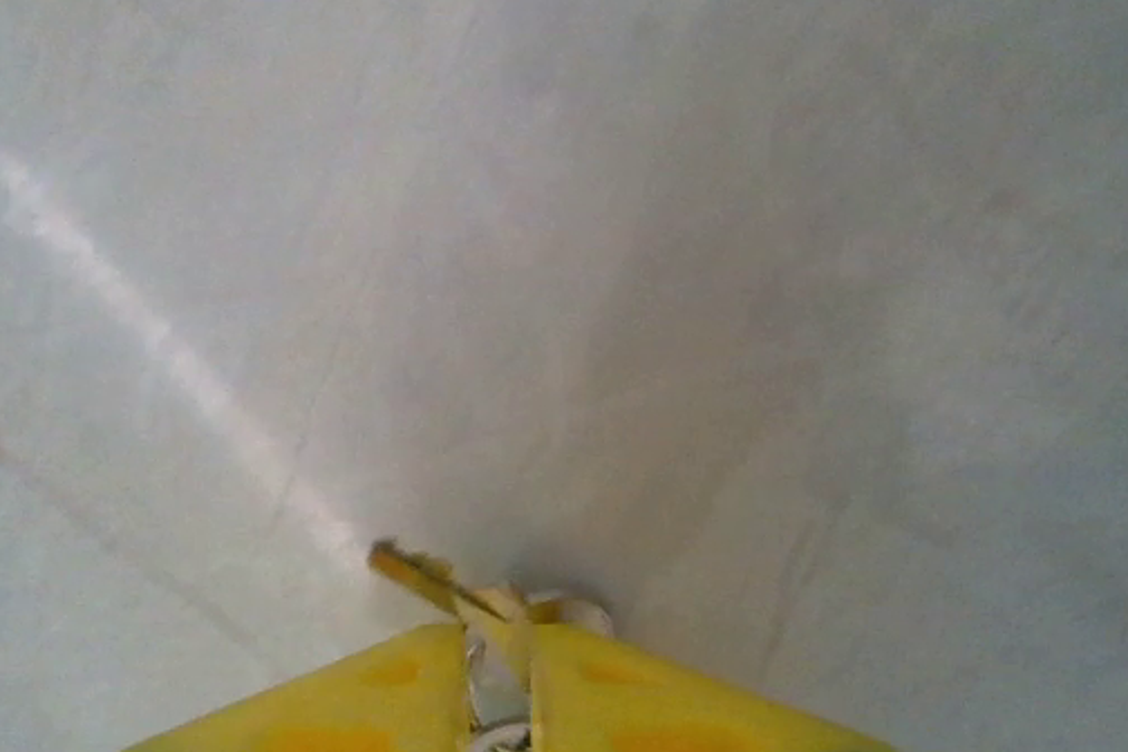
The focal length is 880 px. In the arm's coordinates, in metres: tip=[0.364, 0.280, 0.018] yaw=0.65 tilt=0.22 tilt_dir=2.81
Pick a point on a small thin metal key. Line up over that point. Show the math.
Small thin metal key: at (424, 576)
Spot straight below the gripper: (502, 661)
Error right in the image ≈ -0.010 m
Error up in the image ≈ 0.009 m
Image right, in the arm's axes = (cos(yaw), sin(yaw)) = (cos(0.65), sin(0.65)) = (0.796, 0.605)
Image up, in the arm's axes = (-sin(yaw), cos(yaw)) = (-0.605, 0.796)
Move = error right × image right + error up × image up = -0.010 × (0.796, 0.605) + 0.009 × (-0.605, 0.796) = (-0.013, 0.001) m
Goal = tip + move = (0.364, 0.280) + (-0.013, 0.001) = (0.351, 0.281) m
Distance to move = √((-0.013)² + 0.001²) = 0.013 m
Already lined up (within 0.02 m)? 0.013 < 0.02, so yes
